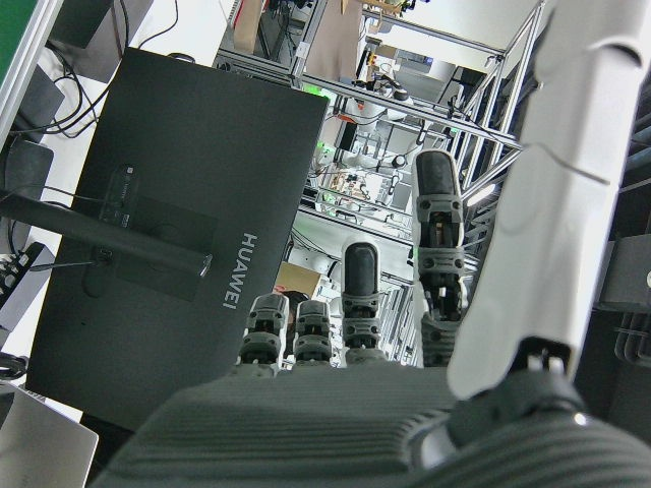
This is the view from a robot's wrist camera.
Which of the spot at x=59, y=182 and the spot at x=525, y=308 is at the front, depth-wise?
spot at x=525, y=308

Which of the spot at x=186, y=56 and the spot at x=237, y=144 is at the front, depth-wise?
spot at x=237, y=144

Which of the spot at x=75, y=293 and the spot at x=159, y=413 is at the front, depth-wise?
spot at x=159, y=413

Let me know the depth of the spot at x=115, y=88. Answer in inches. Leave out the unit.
26.8

